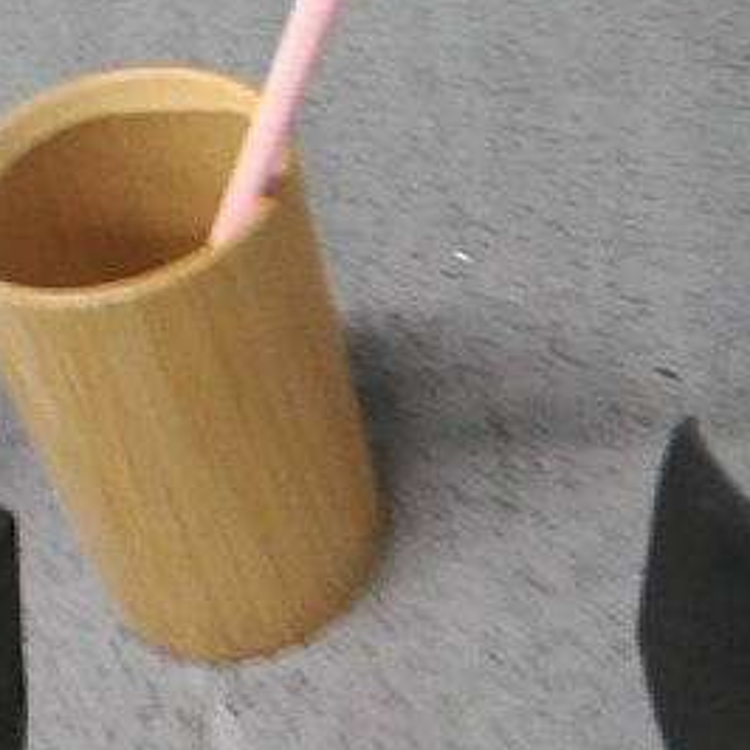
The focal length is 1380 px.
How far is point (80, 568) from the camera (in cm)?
39.1
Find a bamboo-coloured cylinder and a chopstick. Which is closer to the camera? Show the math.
Bamboo-coloured cylinder: pixel (170, 367), depth ~ 28.8 cm
Chopstick: pixel (300, 52), depth ~ 25.8 cm
Compare the depths: 25.8 < 28.8
Answer: chopstick
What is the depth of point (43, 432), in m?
0.315
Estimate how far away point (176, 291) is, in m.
0.277
